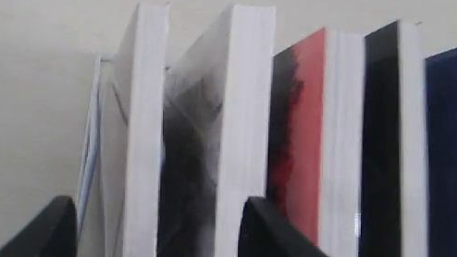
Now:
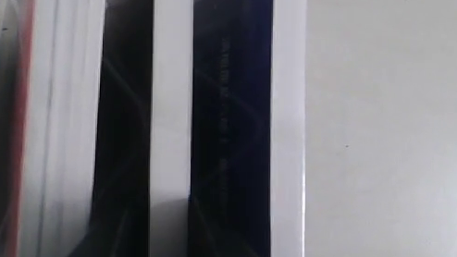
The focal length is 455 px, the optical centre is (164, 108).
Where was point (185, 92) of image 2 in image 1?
[423, 154]
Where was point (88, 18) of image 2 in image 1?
[353, 105]
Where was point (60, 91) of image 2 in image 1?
[340, 151]
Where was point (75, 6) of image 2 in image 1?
[345, 98]
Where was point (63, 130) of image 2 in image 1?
[344, 177]
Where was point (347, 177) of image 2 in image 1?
out of view
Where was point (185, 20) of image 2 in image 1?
[418, 106]
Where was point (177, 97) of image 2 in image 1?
[418, 157]
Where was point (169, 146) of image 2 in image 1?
[416, 190]
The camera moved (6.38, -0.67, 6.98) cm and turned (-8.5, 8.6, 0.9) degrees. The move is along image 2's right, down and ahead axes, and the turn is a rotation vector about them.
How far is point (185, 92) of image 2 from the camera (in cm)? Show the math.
In image 1: (423, 154)
Lens distortion: small
Corrected for the turn = (423, 154) rotated by (8.5, -8.6, -0.9) degrees = (339, 82)
Parallax in x = 339 - 185 = 154 px
Pixels from centre = 339 - 164 = 175 px
Depth = (focal length * move right - pixels from centre * move ahead) / parallax = (455 * 6.38 - 175 * 6.98) / 154 = (2902.9 - 1221.5) / 154 = 1681.4 / 154 = 10.9 cm
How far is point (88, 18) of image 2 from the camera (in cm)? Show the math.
In image 1: (353, 105)
Lens distortion: small
Corrected for the turn = (353, 105) rotated by (8.5, -8.6, -0.9) degrees = (278, 36)
Parallax in x = 278 - 88 = 190 px
Pixels from centre = 278 - 164 = 114 px
Depth = (focal length * move right - pixels from centre * move ahead) / parallax = (455 * 6.38 - 114 * 6.98) / 190 = (2902.9 - 795.72) / 190 = 2107.18 / 190 = 11.1 cm
